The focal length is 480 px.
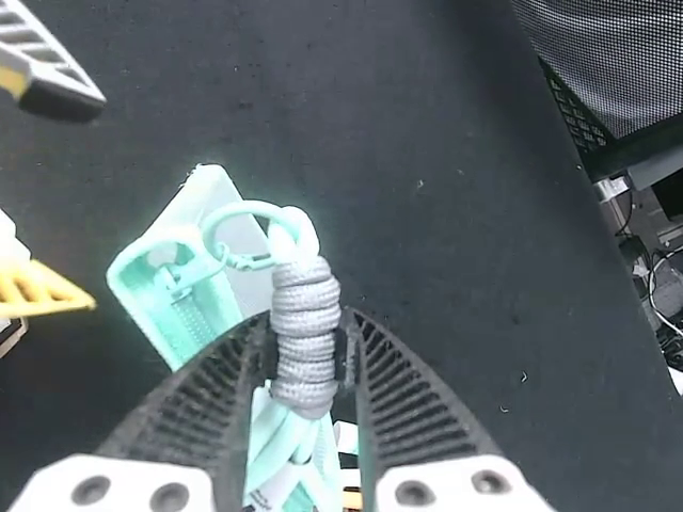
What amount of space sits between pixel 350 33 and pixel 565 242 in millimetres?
281

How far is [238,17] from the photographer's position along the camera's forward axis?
0.400 metres

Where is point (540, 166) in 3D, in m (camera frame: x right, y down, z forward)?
(0.203, -0.081, 0.480)

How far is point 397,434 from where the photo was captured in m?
0.089

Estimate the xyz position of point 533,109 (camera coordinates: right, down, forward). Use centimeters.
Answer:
(20.1, -14.2, 49.5)

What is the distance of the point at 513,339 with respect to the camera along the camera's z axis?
0.423 metres

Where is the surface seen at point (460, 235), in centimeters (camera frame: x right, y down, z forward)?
(11.1, -1.2, 42.9)

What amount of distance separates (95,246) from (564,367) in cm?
39.5

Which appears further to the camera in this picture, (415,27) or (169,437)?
(415,27)

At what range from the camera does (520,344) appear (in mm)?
424

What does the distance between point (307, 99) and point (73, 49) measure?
0.574 feet

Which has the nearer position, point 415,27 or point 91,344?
point 91,344

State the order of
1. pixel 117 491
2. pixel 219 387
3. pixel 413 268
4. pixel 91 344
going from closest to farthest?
pixel 117 491 < pixel 219 387 < pixel 91 344 < pixel 413 268

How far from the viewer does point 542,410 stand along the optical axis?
417 mm

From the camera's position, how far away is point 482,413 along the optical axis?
0.396 meters

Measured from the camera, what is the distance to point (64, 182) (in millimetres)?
325

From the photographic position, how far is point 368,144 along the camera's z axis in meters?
0.417

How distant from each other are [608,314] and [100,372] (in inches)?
17.35

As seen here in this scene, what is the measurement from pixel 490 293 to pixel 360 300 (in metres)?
0.125

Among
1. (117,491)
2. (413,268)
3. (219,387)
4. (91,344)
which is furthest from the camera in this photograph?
(413,268)

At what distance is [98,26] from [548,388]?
46.3 cm

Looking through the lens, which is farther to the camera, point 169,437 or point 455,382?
point 455,382

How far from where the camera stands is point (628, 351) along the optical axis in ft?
1.526
